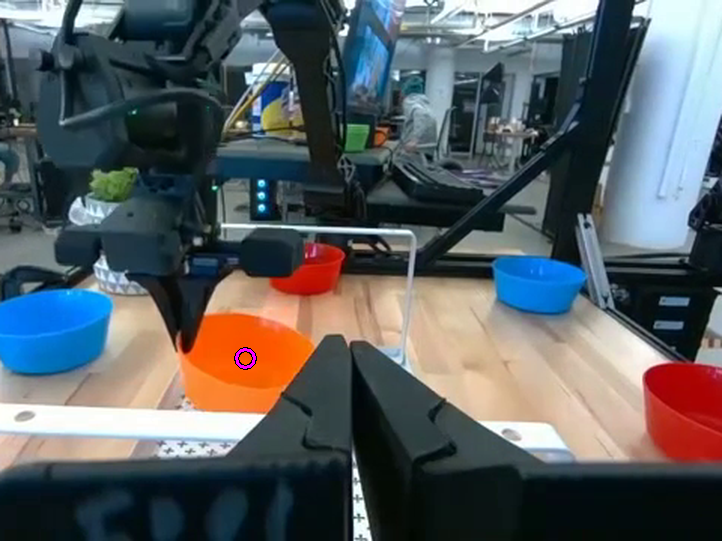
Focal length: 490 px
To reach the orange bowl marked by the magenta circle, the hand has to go left.
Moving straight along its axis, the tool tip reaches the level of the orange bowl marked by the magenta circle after 28.0 cm.
